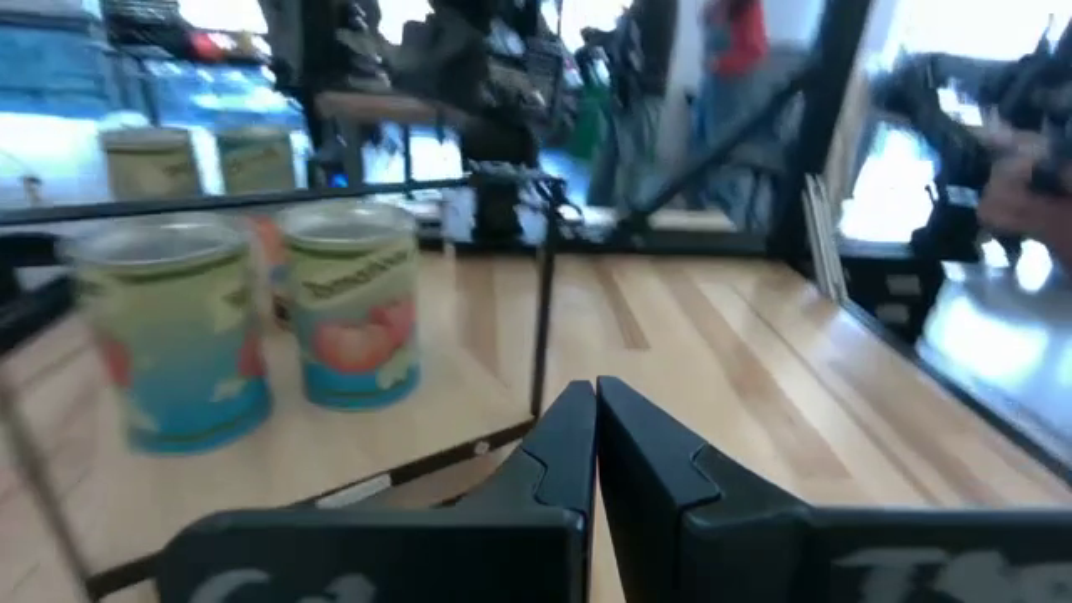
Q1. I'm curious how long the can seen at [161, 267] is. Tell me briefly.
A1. I'd guess 11.1 centimetres.

